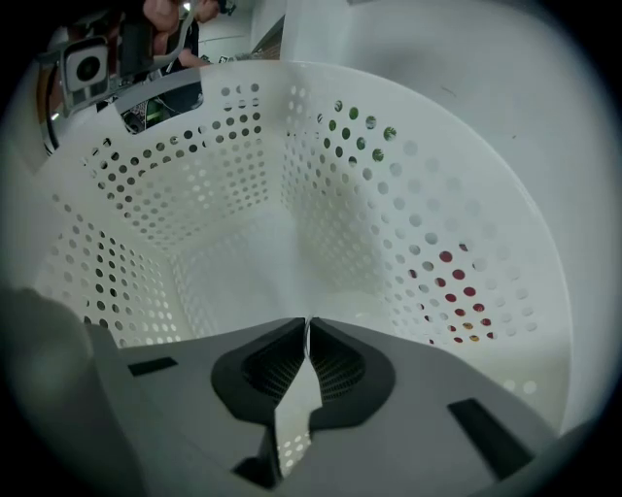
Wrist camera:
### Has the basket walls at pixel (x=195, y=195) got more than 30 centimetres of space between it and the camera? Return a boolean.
False

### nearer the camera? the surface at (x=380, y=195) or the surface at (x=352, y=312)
surface at (x=380, y=195)

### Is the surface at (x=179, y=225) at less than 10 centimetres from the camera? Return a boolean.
False

